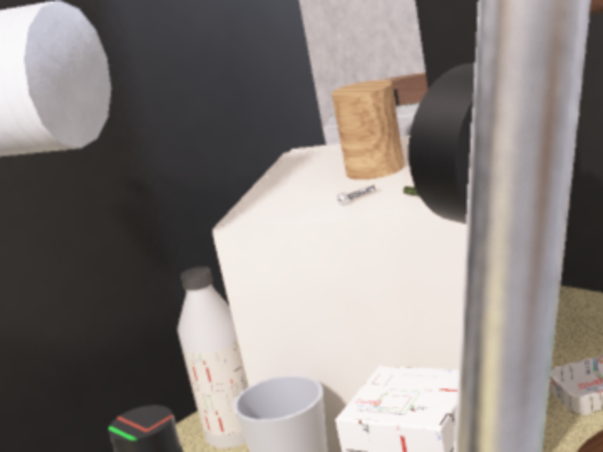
Is pixel 587,174 more remote from the camera than the bottle at 211,357? Answer: yep
Now determine: pixel 253,429 or pixel 387,419, which is farther from the camera? Reply in plain English. Answer: Between pixel 253,429 and pixel 387,419, the greater distance from the camera belongs to pixel 253,429.
What's the distance from my viewpoint to pixel 159,328 (inches)? Reply in plain English. Answer: The image puts pixel 159,328 at a depth of 51.2 inches.
